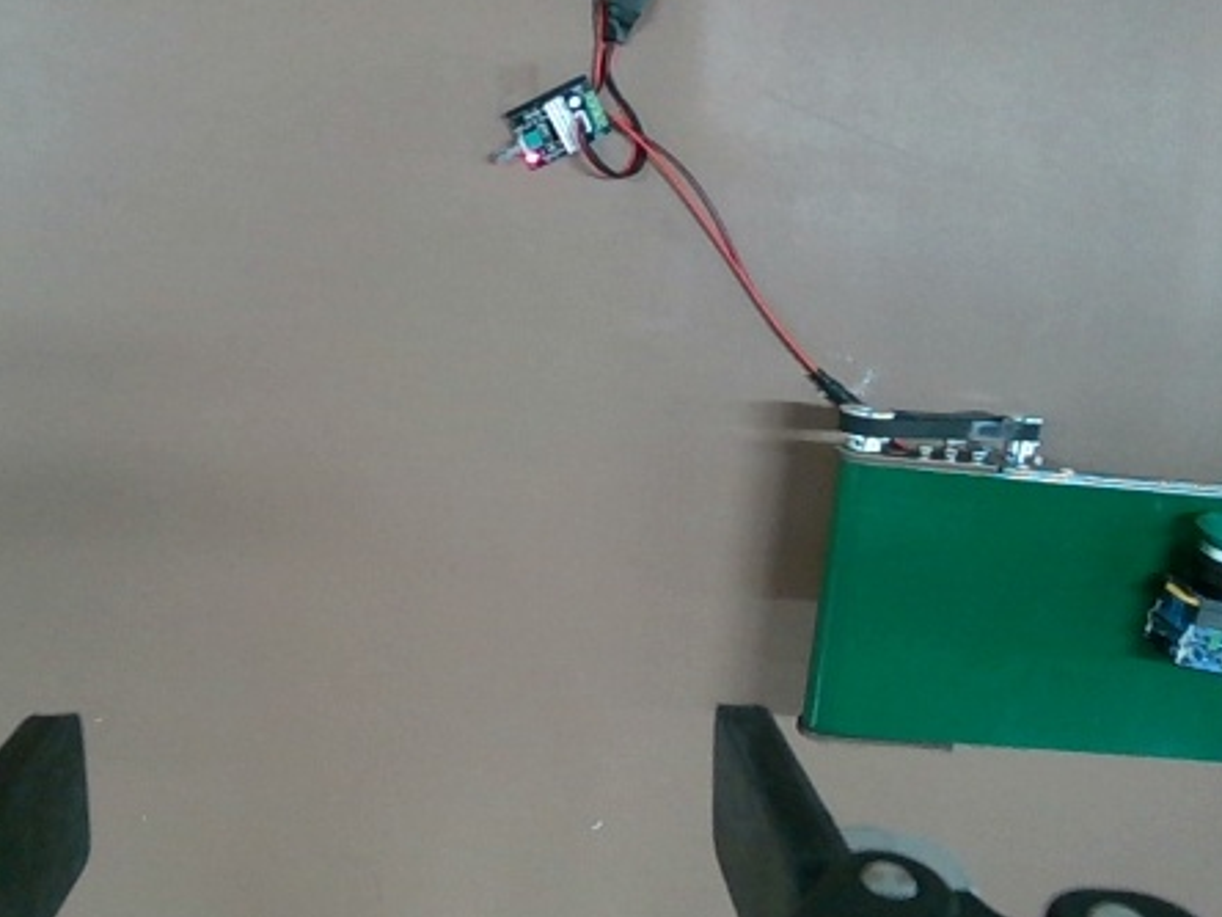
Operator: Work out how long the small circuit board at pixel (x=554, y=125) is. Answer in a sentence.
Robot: The object referred to as the small circuit board at pixel (x=554, y=125) is roughly 0.056 m long.
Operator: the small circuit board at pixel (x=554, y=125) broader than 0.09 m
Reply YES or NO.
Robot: NO
